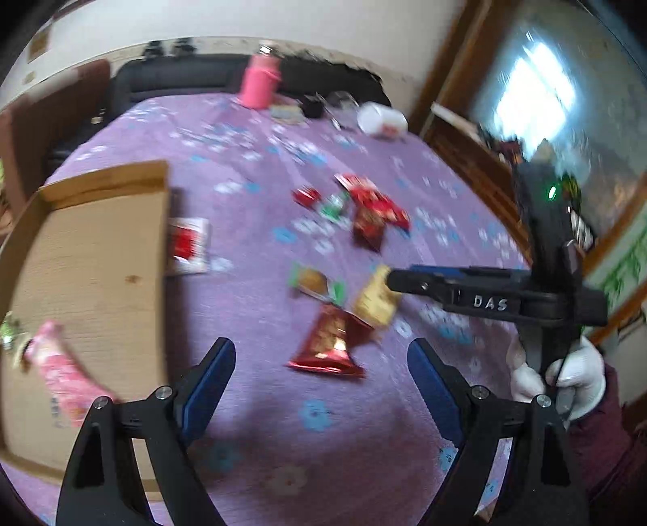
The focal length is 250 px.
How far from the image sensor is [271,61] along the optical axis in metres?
0.423

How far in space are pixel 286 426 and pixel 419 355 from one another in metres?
0.102

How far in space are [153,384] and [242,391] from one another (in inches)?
2.50

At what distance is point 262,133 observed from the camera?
0.406 m

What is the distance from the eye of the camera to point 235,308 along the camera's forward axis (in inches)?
7.41

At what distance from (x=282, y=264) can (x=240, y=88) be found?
57.04 inches

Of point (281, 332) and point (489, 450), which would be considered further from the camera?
point (281, 332)

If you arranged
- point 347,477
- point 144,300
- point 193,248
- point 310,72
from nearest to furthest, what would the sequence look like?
point 347,477 < point 144,300 < point 193,248 < point 310,72

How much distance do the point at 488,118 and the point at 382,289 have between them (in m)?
1.669

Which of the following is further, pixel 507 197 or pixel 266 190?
pixel 507 197

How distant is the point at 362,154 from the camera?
46.0 centimetres

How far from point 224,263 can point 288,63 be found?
5.065 ft

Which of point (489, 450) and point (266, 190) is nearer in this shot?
point (489, 450)

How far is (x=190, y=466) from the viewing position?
0.044 meters

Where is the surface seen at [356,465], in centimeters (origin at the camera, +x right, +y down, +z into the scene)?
(2.4, 13.3, 13.3)

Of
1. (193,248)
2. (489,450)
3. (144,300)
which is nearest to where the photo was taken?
(489,450)

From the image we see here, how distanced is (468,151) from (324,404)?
136.1cm

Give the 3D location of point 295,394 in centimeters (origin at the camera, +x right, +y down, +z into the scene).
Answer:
(-1.8, 8.5, 15.9)

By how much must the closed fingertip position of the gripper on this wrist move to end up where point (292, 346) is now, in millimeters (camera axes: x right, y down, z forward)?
(-22, 22, 52)

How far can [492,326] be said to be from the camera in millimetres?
259

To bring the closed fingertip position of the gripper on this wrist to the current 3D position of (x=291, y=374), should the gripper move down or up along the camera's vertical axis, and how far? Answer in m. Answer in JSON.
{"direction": "down", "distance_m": 0.038}

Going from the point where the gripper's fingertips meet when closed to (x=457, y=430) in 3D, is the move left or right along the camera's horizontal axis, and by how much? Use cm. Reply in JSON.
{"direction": "right", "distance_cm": 4.4}

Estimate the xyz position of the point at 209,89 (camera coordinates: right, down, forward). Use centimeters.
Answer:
(-65.6, -106.5, 104.7)

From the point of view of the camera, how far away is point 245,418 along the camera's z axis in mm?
138

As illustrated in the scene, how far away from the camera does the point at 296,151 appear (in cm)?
38.0

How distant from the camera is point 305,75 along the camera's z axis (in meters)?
1.168

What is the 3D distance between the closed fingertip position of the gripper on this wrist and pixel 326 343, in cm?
5.3
